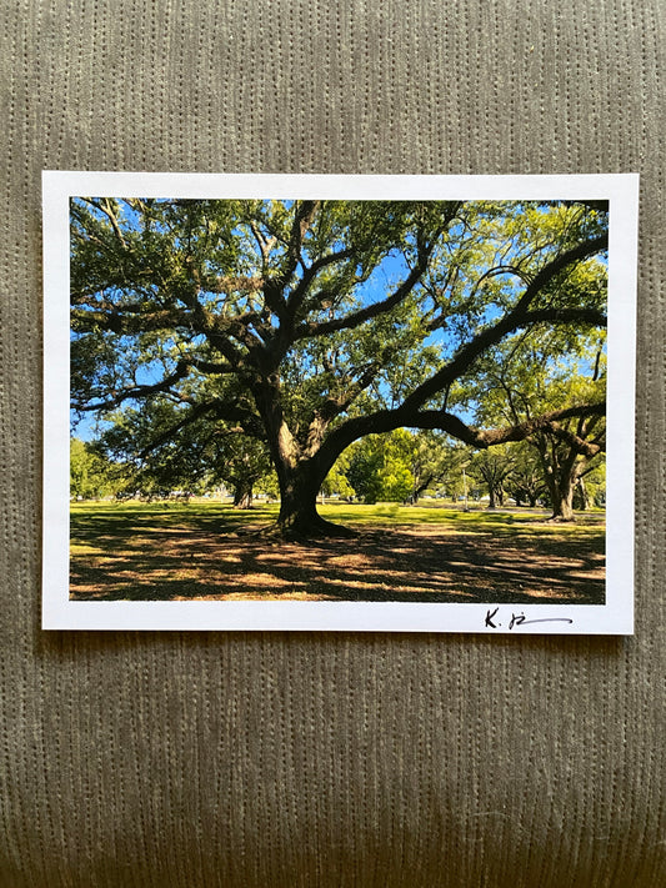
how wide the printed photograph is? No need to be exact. 250 millimeters
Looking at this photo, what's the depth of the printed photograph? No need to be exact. 239 millimeters
